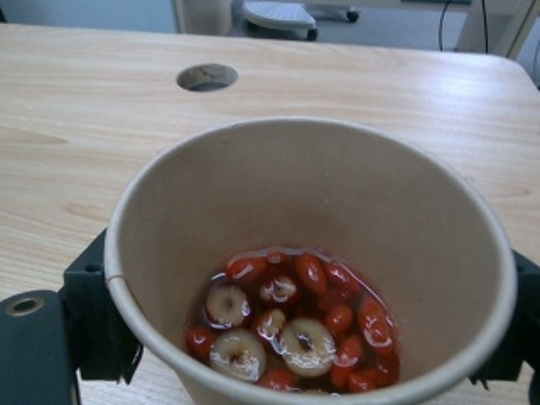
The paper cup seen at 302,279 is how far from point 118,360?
6.5cm.

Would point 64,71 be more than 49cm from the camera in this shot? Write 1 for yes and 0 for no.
0

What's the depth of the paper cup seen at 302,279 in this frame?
12.3cm.

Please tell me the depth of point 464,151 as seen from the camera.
22.8cm.

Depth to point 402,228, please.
10.0cm.

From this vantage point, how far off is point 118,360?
7.3cm.

